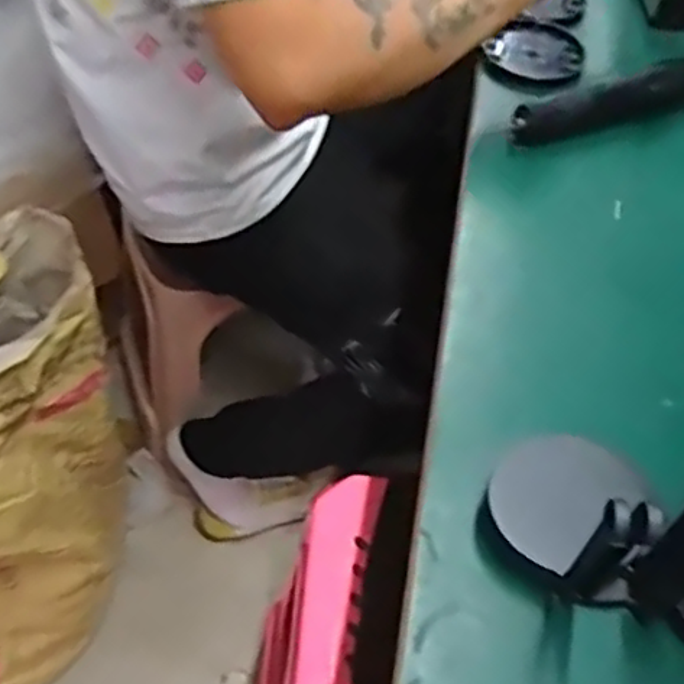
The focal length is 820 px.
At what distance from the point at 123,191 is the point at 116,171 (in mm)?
22

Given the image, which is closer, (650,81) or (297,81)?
(297,81)

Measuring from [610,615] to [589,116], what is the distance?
46.6 cm

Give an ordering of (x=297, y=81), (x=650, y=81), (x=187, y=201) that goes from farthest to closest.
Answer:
1. (x=187, y=201)
2. (x=650, y=81)
3. (x=297, y=81)

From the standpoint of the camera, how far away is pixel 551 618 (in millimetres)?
486

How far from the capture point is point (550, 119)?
0.760 m

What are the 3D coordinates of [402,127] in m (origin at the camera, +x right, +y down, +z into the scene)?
(0.063, -0.217, 0.913)

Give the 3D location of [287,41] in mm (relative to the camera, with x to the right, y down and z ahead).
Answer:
(-40, -208, 630)

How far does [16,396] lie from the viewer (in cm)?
86.7

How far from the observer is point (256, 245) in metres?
0.952

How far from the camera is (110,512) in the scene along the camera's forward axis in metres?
1.116

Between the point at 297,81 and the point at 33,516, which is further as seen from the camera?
the point at 33,516

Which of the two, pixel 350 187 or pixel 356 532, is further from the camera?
pixel 350 187

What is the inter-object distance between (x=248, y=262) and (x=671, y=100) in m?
0.456

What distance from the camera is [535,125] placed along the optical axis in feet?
2.492

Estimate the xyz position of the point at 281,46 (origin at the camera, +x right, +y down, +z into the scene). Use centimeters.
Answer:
(-4.4, -20.4, 62.8)

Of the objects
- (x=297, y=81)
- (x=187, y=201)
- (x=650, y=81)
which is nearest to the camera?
(x=297, y=81)

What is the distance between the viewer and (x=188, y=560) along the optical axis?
1.236 meters

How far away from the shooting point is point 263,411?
115.5 centimetres

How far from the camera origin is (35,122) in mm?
1144

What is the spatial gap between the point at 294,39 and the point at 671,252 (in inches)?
15.35

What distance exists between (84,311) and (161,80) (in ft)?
0.818

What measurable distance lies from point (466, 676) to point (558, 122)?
0.502m
